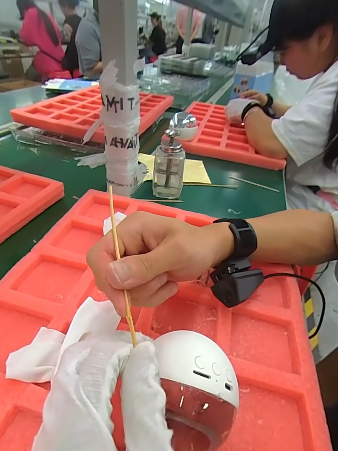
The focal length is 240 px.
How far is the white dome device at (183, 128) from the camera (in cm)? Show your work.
Endpoints: (184, 111), (184, 141)
True size ≈ 8.0 cm
Size in pixels = 141 - 111 = 30 px
Depth = focal length * true size / size in pixels = 240 * 8.0 / 30 = 64.0 cm
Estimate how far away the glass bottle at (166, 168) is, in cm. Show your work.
Endpoints: (172, 129), (166, 198)
True size ≈ 13.0 cm
Size in pixels = sqrt((172 - 166)^2 + (198 - 129)^2) = 69 px
Depth = focal length * true size / size in pixels = 240 * 13.0 / 69 = 45.2 cm
